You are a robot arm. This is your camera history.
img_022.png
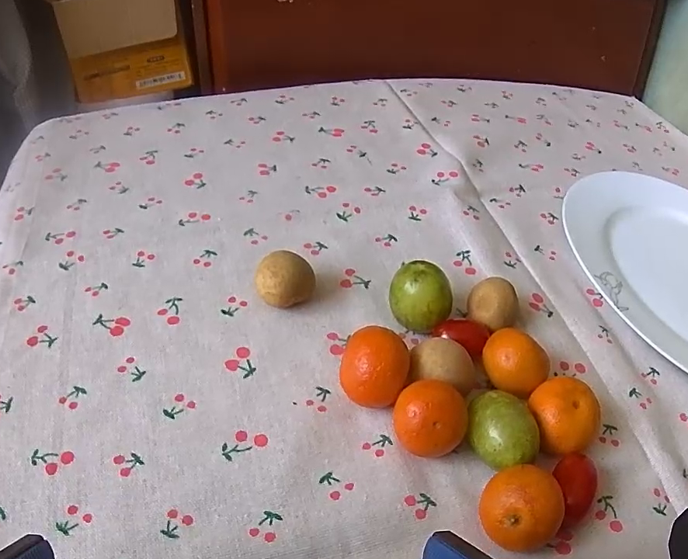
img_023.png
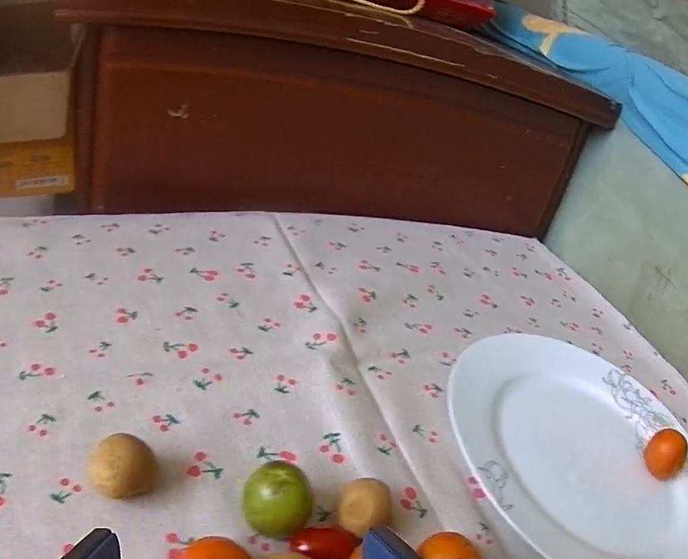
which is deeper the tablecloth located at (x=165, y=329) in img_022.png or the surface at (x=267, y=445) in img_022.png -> the tablecloth located at (x=165, y=329) in img_022.png
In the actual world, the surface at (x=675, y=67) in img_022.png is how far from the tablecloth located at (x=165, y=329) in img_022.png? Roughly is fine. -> 557 millimeters
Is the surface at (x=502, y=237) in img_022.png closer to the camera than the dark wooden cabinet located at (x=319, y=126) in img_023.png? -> yes
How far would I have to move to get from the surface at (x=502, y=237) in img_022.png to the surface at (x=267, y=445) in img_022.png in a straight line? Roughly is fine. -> 186 millimeters
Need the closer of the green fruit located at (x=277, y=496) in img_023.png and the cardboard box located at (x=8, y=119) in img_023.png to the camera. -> the green fruit
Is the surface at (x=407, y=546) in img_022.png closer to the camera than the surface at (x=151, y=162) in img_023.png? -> yes
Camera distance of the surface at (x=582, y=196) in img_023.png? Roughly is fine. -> 555 millimeters
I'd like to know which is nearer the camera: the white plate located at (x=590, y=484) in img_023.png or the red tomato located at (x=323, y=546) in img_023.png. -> the red tomato
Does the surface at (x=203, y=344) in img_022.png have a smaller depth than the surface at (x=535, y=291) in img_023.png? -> yes
